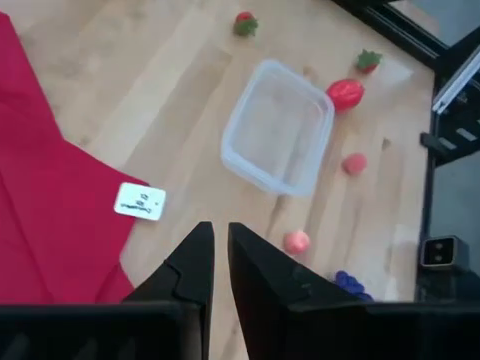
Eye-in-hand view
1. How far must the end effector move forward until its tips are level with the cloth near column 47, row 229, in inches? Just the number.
7.0
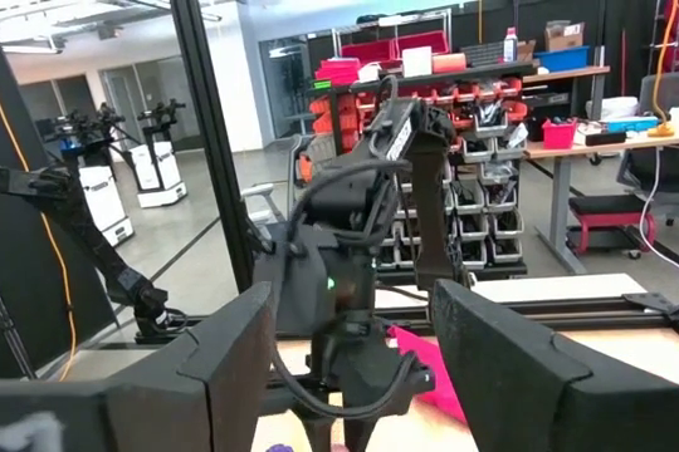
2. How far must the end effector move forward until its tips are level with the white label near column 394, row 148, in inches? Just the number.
12.6
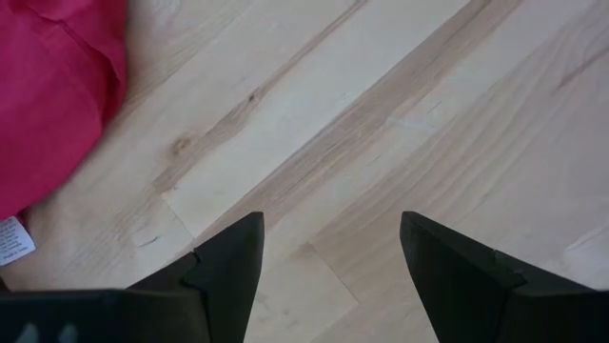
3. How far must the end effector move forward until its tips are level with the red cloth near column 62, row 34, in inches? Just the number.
3.9
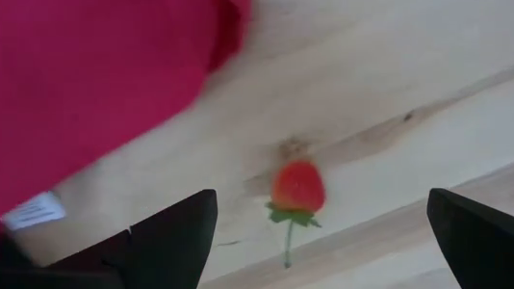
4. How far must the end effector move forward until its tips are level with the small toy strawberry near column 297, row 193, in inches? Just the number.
1.2
